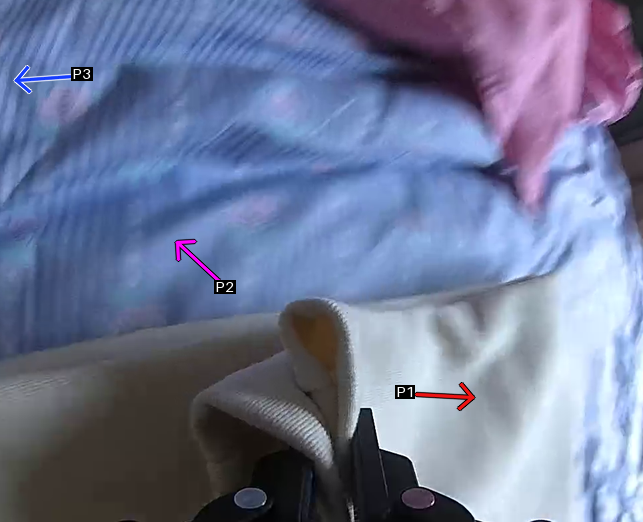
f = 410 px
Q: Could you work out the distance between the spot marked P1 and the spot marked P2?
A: 16.4 cm.
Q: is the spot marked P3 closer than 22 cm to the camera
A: Yes.
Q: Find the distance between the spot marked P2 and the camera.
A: 16.2 cm.
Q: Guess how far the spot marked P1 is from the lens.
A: 19.7 cm.
